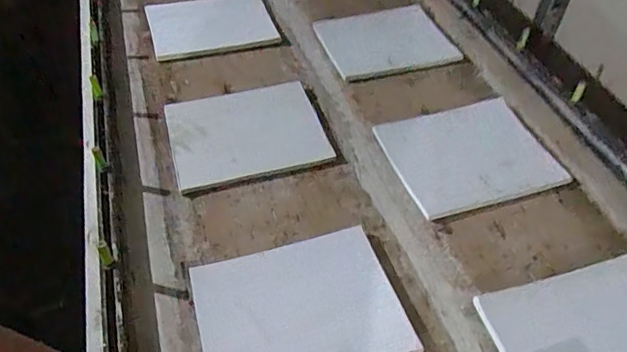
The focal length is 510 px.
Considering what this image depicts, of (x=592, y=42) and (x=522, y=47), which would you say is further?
(x=592, y=42)

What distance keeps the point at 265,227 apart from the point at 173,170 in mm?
208

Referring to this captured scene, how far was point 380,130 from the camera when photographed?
91.0 centimetres

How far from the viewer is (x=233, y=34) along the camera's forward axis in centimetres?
121.8

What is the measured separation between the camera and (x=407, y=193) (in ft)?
2.714

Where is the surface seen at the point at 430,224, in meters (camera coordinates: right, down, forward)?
(0.182, 0.075, 0.793)

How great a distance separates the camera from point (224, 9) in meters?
1.209

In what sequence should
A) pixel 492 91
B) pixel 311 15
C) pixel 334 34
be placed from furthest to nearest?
pixel 311 15
pixel 334 34
pixel 492 91

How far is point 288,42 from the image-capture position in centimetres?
109.4

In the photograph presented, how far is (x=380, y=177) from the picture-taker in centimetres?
85.3

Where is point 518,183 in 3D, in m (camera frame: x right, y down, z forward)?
(0.335, 0.013, 0.835)

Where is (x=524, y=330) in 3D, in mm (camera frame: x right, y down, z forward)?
(274, 201, 661)

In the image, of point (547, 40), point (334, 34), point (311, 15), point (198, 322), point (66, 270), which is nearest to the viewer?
point (198, 322)

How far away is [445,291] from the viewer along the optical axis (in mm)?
720

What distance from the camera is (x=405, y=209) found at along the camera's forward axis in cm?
81.4

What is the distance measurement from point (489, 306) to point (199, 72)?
0.698 metres

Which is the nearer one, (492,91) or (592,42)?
(492,91)

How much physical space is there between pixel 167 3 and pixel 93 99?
1.204ft

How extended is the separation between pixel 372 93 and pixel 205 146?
0.344 m

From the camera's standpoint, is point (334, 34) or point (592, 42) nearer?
point (334, 34)

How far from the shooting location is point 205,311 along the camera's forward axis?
693 mm

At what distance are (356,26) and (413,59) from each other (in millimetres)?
155

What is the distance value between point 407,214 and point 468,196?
103 mm
